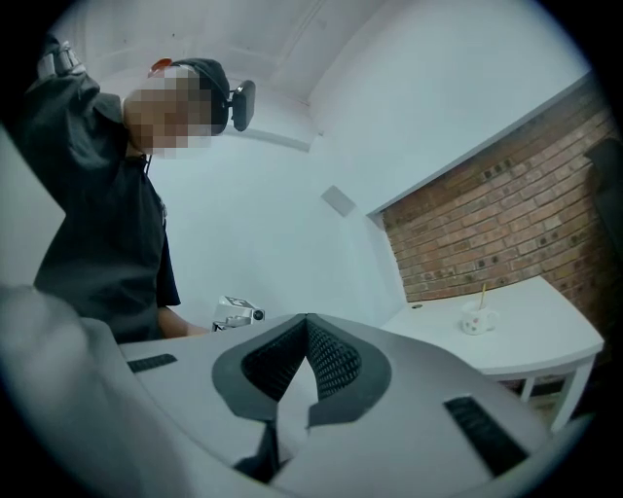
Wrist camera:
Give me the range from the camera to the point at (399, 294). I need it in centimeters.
87.0 centimeters.
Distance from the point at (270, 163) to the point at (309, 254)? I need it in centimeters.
65.5 centimeters.
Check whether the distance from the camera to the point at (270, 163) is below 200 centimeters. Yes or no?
Yes.
